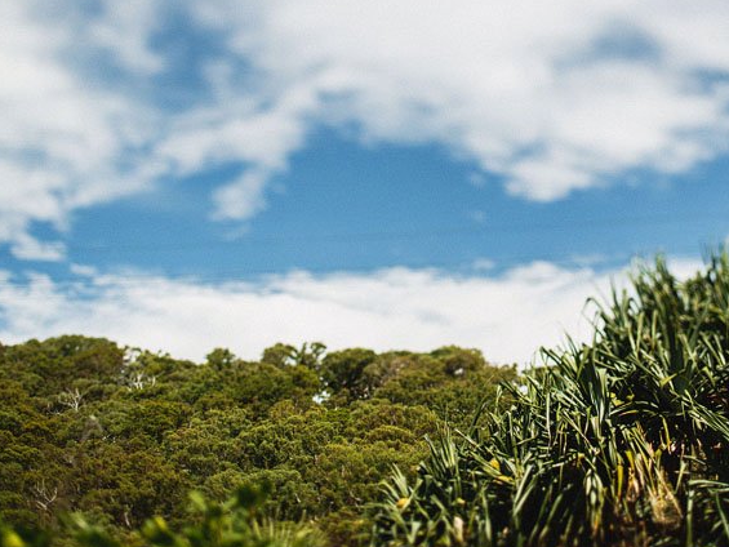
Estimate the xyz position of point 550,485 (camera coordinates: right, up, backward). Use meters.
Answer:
(2.04, -2.33, -8.20)

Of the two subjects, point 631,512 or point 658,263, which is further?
point 658,263

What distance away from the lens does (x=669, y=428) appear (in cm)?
959

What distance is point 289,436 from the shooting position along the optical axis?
2322 centimetres

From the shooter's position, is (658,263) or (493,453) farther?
(658,263)

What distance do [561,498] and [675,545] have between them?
125 cm

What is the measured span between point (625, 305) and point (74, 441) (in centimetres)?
2019

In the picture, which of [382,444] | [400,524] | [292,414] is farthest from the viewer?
[292,414]

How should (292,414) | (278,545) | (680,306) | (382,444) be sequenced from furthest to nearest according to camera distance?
1. (292,414)
2. (382,444)
3. (680,306)
4. (278,545)

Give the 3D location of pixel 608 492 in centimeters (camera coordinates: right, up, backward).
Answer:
(267, -240, -819)

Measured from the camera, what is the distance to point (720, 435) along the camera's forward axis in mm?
8845

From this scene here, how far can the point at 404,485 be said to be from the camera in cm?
860

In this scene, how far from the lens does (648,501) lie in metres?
8.22

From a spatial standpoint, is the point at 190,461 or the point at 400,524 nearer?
the point at 400,524

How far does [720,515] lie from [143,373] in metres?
33.1

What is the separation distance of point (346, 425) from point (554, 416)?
49.8 ft

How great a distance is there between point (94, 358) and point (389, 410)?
18.7 m

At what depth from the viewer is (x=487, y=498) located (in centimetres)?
832

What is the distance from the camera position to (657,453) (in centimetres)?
888

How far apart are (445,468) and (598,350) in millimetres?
3452

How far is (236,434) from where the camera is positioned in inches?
977

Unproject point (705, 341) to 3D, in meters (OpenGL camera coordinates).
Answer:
(5.08, -1.01, -11.15)

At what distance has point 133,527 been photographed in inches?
824
